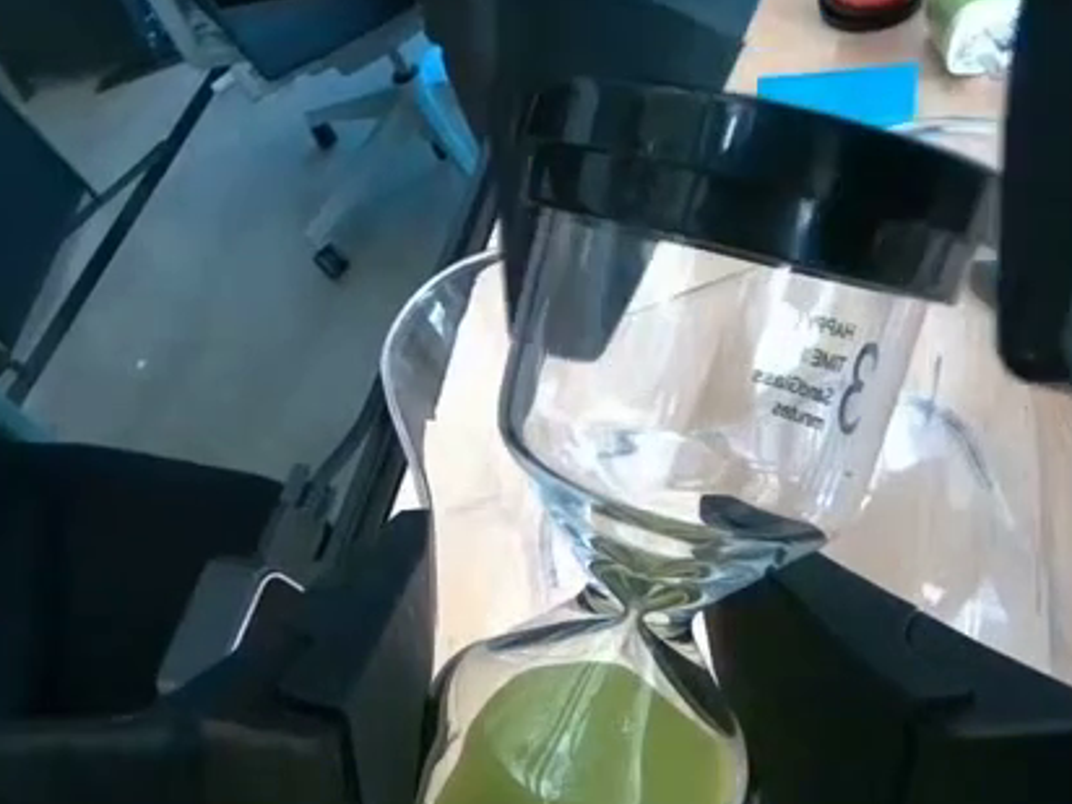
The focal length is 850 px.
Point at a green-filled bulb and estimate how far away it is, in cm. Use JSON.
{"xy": [594, 776], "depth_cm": 7.7}
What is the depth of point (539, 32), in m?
0.112
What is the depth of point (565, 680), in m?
0.080
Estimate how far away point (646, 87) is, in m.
0.066
